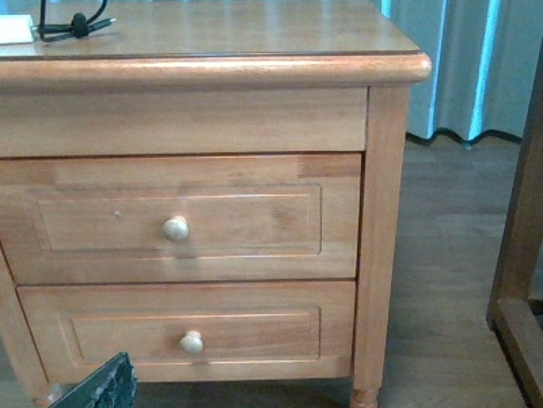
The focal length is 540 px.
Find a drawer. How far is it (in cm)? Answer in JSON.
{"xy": [259, 329], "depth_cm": 62.6}
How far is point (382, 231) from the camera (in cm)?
55.8
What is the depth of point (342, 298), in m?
0.606
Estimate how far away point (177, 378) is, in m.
0.664
